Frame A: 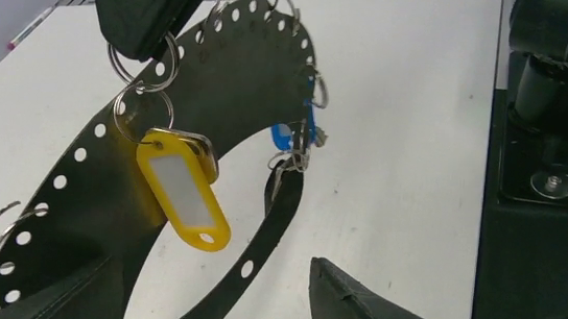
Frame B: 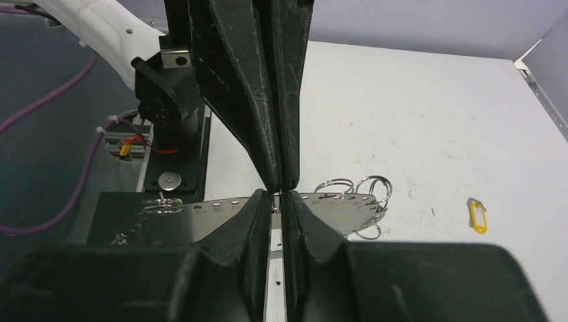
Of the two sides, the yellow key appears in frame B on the right.
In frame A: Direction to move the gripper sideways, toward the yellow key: left.
